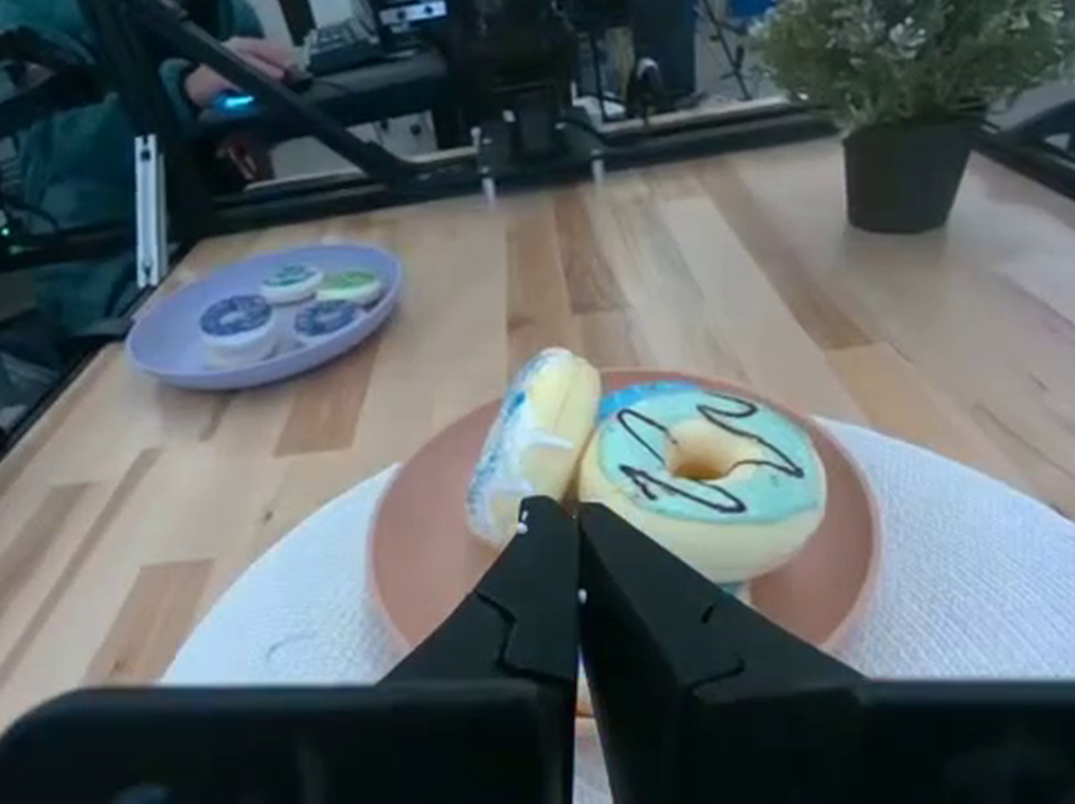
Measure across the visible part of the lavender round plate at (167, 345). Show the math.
True size: about 19.0 cm
Edge pixels: (133, 363), (403, 273)
Size in the image = sqrt((403 - 133)^2 + (363 - 273)^2) = 285 px
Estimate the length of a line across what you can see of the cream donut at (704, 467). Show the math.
True size: about 7.9 cm
Edge pixels: (612, 414), (808, 534)
Size in the image = sqrt((808 - 612)^2 + (534 - 414)^2) = 230 px
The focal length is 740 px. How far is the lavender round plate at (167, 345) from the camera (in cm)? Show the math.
Depth = focal length * true size / size in the image = 740 * 19.0 / 285 = 49.3 cm
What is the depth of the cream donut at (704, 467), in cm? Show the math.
Depth = focal length * true size / size in the image = 740 * 7.9 / 230 = 25.4 cm
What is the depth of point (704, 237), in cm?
55.7
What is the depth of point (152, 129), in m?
0.694
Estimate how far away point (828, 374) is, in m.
0.386
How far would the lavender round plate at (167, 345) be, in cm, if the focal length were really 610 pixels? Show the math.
Depth = focal length * true size / size in the image = 610 * 19.0 / 285 = 40.7 cm
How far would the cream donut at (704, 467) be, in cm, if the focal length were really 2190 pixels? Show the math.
Depth = focal length * true size / size in the image = 2190 * 7.9 / 230 = 75.2 cm
